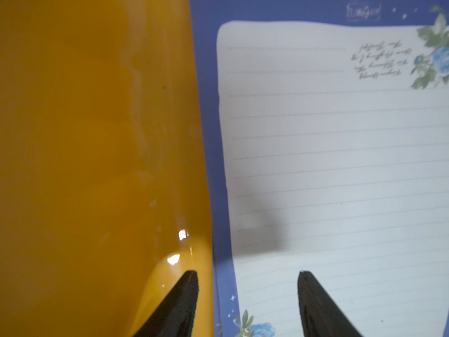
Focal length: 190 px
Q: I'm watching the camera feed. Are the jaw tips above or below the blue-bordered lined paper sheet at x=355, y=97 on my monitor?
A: The jaw tips appear below the blue-bordered lined paper sheet at x=355, y=97 in the picture.
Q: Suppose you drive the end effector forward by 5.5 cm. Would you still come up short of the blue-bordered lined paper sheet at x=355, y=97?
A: no
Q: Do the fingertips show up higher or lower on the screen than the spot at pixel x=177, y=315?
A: The fingertips are higher in the frame.
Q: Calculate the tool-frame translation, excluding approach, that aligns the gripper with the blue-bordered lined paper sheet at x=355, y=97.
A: Move 5.6 cm right and 7.6 cm up.
